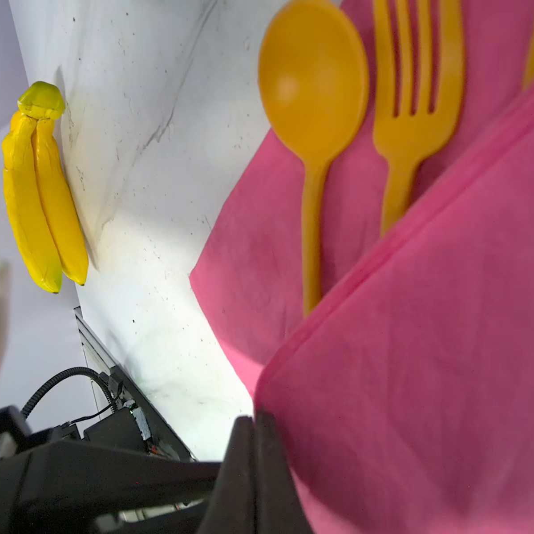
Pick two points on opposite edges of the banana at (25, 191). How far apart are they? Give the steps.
Actual span ≈ 19.0 cm
Opposite edges: (13, 116), (42, 288)
Span in pixels = √((42 - 13)² + (288 - 116)²) = 174 px
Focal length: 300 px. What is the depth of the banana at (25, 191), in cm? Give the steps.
Distance from the camera = focal length × actual span / span in pixels = 300 × 19.0 / 174 = 32.8 cm
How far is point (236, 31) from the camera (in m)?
0.128
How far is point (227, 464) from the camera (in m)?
0.072
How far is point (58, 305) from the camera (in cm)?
58.2
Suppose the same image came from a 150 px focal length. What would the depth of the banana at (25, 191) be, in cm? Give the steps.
Distance from the camera = focal length × actual span / span in pixels = 150 × 19.0 / 174 = 16.4 cm
